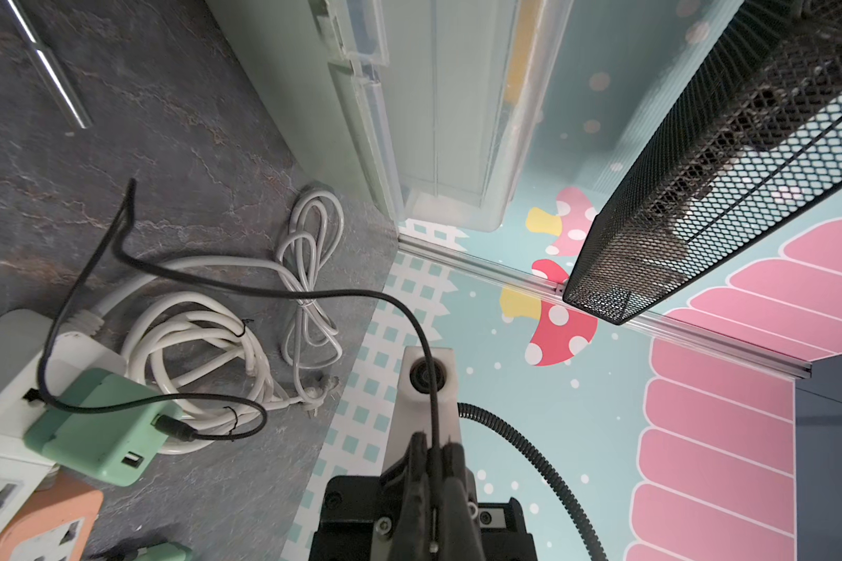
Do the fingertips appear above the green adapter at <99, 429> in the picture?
No.
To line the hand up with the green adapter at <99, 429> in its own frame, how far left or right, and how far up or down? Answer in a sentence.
To line the gripper up with the green adapter at <99, 429> in its own frame, it should move 15.8 centimetres to the left and 3.7 centimetres down.
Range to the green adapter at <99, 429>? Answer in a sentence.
Looking through the camera, the green adapter at <99, 429> is about 16.7 centimetres away.
